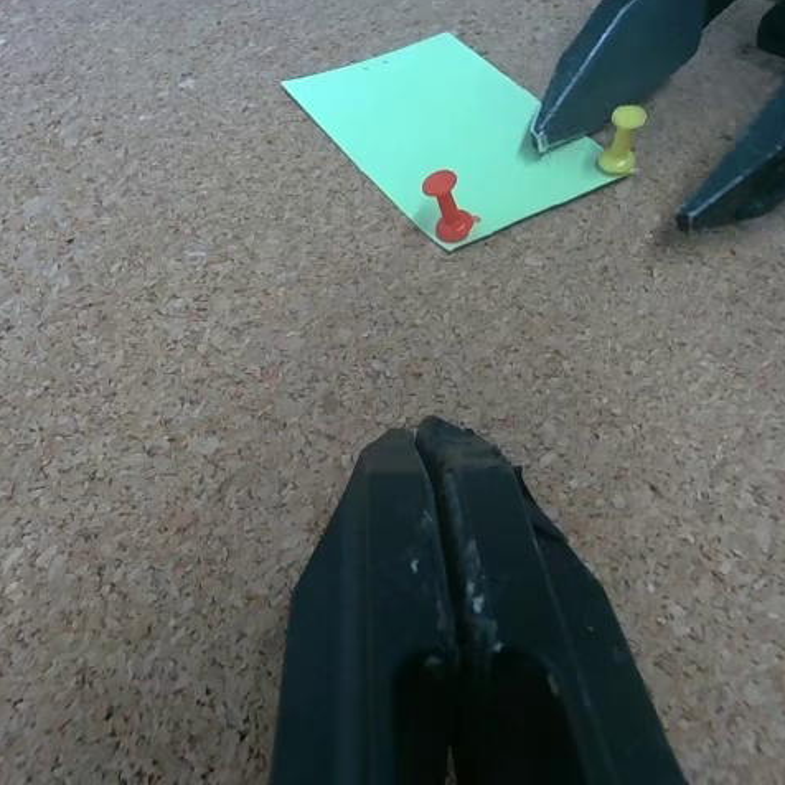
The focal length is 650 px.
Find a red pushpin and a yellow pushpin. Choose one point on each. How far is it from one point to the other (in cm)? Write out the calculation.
Red pushpin: at (455, 223), depth ~ 13.2 cm
Yellow pushpin: at (617, 159), depth ~ 14.3 cm
Gap across the image ~ 4.1 cm
Depth gap = 14.3 - 13.2 = 1.1 cm
Distance = sqrt(gap across the image**2 + depth gap**2) = sqrt(4.1**2 + 1.1**2) = 4.2 cm
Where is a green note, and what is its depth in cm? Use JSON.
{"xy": [426, 108], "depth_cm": 16.0}
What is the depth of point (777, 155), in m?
0.114
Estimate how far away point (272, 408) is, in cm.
11.1
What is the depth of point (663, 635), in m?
0.090
